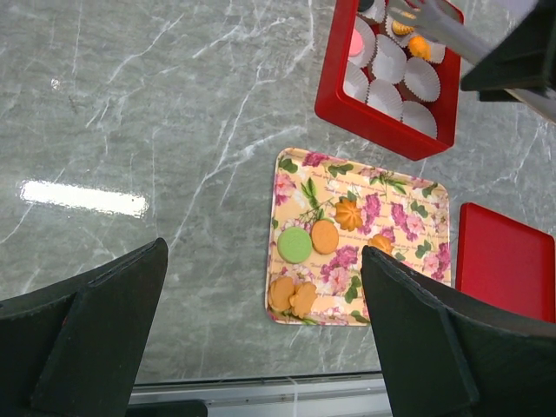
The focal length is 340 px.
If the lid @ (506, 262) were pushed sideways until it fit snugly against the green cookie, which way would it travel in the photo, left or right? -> left
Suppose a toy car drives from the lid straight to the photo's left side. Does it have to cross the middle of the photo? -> yes
